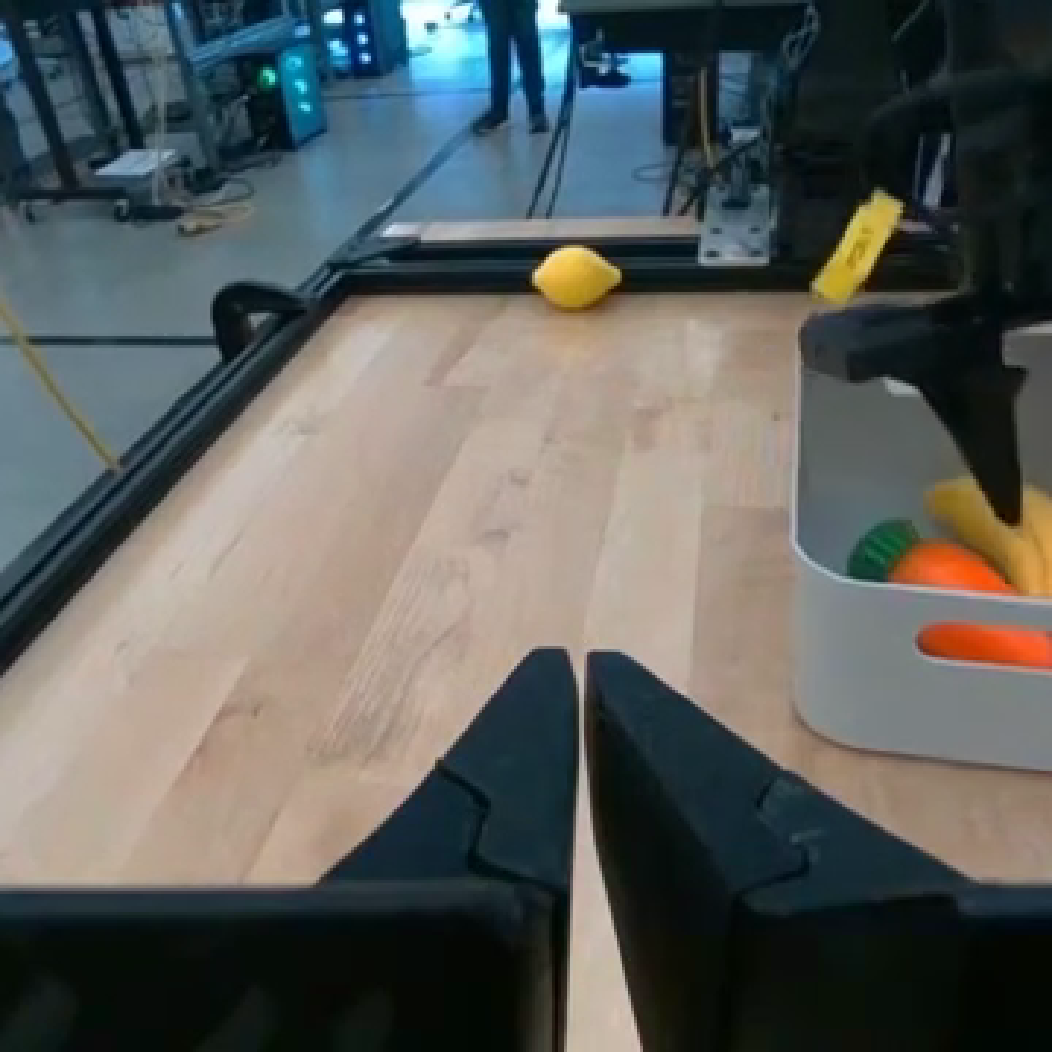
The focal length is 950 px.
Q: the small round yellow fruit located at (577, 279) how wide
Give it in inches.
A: 2.1 inches or so.
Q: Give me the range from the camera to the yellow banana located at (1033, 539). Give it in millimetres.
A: I'd estimate 381 millimetres.
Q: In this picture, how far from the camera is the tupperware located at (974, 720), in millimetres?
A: Its depth is about 320 millimetres.
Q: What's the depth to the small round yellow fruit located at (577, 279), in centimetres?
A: It's about 69.9 centimetres away.
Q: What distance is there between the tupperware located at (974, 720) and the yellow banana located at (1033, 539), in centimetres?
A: Just about 10.3 centimetres.
